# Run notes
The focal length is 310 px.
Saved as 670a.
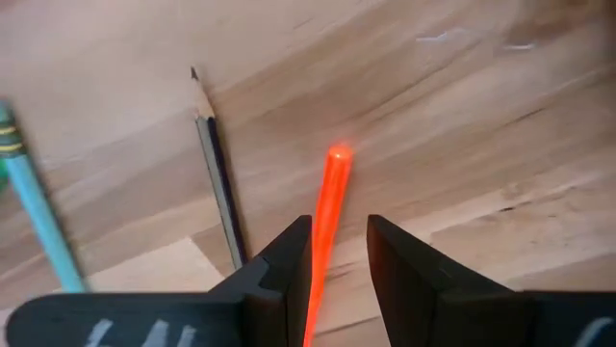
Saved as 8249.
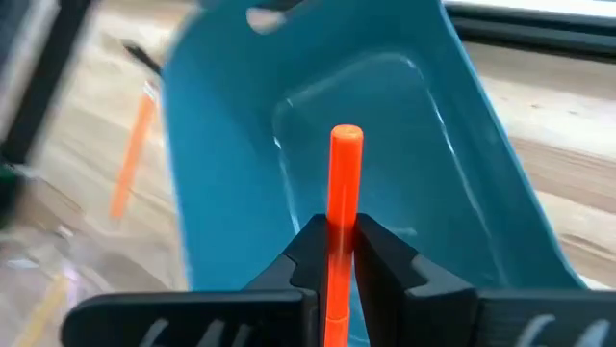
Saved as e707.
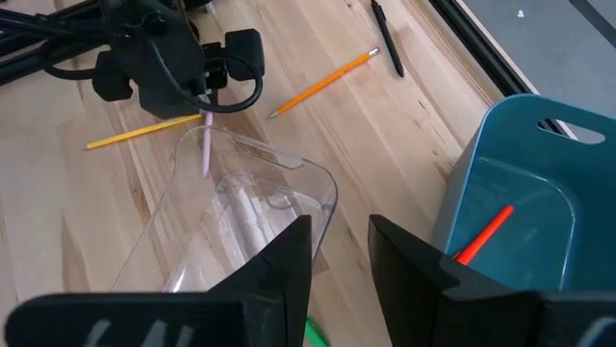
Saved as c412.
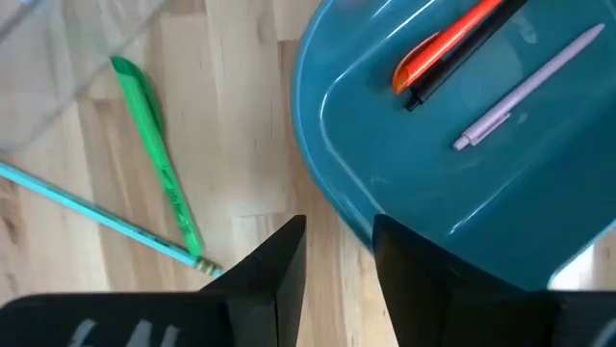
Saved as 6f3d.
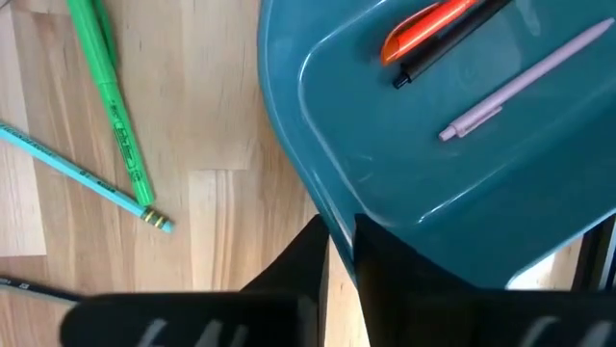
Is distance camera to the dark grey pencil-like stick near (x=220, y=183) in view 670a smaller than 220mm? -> Yes
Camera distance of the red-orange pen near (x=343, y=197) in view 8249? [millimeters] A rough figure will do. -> It's roughly 97mm from the lens.
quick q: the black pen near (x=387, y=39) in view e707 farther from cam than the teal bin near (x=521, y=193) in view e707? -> Yes
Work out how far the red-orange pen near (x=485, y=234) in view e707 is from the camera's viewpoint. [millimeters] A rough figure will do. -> 374mm, roughly.
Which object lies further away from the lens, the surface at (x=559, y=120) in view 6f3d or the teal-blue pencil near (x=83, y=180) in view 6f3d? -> That's the surface at (x=559, y=120) in view 6f3d.
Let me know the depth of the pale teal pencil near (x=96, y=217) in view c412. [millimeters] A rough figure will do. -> I'd estimate 208mm.
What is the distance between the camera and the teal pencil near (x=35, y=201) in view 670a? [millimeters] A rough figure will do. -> Roughly 134mm.
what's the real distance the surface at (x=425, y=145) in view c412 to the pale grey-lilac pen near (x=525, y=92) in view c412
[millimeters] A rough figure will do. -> 86mm or so.
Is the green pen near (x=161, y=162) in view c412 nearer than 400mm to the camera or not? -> Yes
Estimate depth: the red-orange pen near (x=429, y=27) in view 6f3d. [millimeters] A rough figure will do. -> I'd say 179mm.
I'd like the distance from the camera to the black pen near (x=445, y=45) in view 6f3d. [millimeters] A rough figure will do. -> 192mm or so.
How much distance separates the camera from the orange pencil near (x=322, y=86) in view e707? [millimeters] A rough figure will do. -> The depth is 447mm.
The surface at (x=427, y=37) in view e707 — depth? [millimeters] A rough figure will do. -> Estimated at 468mm.
